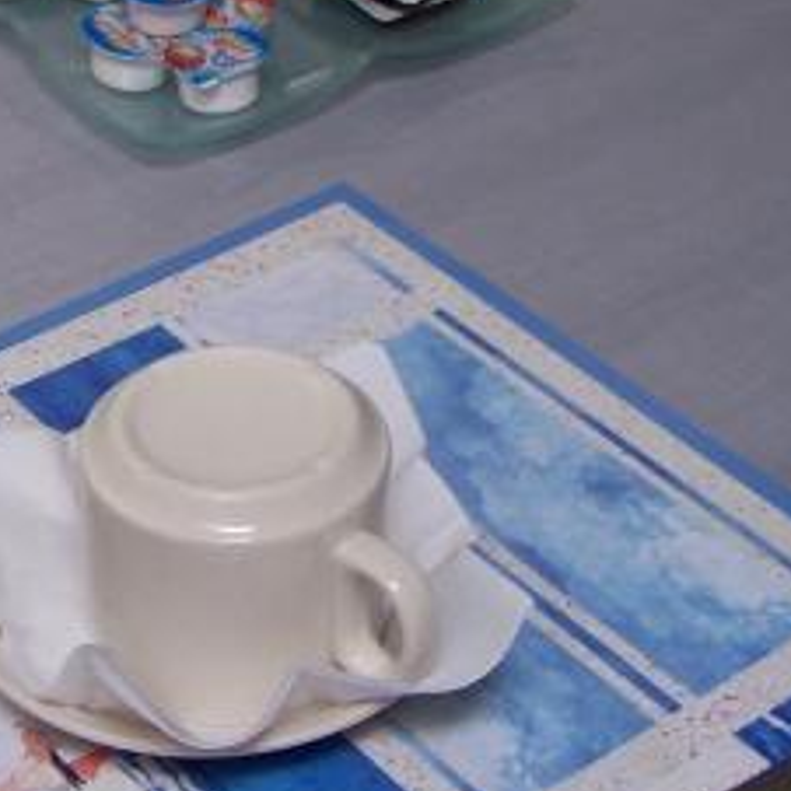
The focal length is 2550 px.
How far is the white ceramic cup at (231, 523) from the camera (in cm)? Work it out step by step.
Endpoints: (241, 346), (241, 745)
Physical size ~ 11.8 cm
Apparent size = 745 - 346 = 399 px
Depth = focal length * physical size / apparent size = 2550 * 11.8 / 399 = 75.4 cm
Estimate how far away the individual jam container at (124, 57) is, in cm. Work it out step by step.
Endpoints: (84, 18), (159, 91)
Physical size ~ 4.4 cm
Apparent size = sqrt((159 - 84)**2 + (91 - 18)**2) = 105 px
Depth = focal length * physical size / apparent size = 2550 * 4.4 / 105 = 106.9 cm
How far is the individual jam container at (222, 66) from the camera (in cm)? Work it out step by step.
Endpoints: (167, 61), (266, 61)
Physical size ~ 4.1 cm
Apparent size = 266 - 167 = 99 px
Depth = focal length * physical size / apparent size = 2550 * 4.1 / 99 = 105.6 cm
